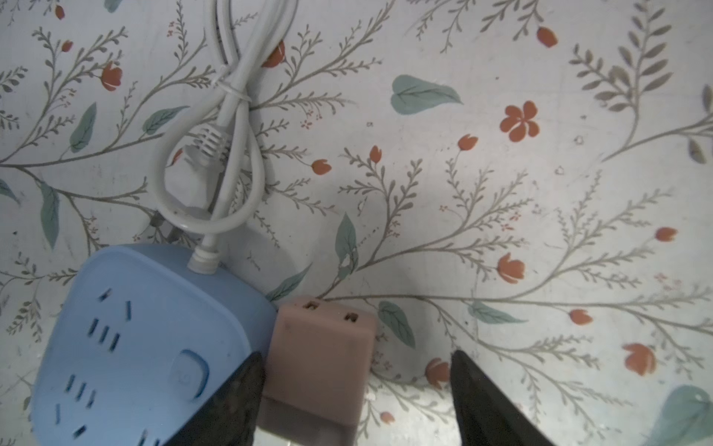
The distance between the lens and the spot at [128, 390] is 10.4 cm.
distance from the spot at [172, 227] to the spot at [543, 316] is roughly 18.7 cm
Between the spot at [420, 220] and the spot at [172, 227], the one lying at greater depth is the spot at [172, 227].
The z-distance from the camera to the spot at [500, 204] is 11.0 cm.
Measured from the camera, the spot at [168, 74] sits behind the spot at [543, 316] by 3.9 cm.
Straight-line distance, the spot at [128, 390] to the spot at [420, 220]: 14.1 cm.
